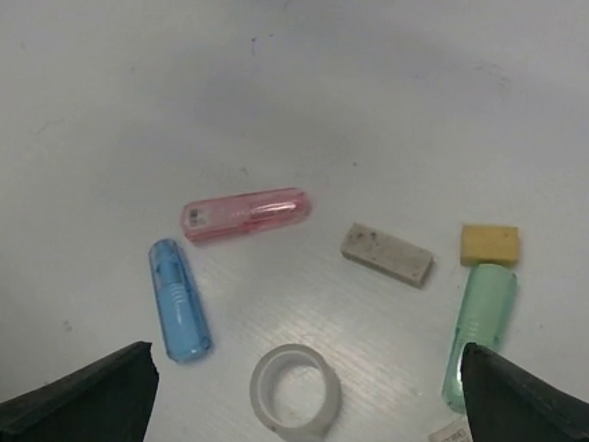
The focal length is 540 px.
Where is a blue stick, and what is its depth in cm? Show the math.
Pixel: (178, 317)
Edges: (157, 305), (199, 294)
Apparent span = √((199 - 157)² + (305 - 294)²) = 43 px
Real span ≈ 2.7 cm
Depth = focal length × real span / apparent span = 540 × 2.7 / 43 = 33.9 cm
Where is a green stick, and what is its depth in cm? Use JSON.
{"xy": [479, 317], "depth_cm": 30.0}
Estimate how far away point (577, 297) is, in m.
0.305
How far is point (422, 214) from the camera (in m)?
0.339
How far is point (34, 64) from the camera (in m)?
0.446
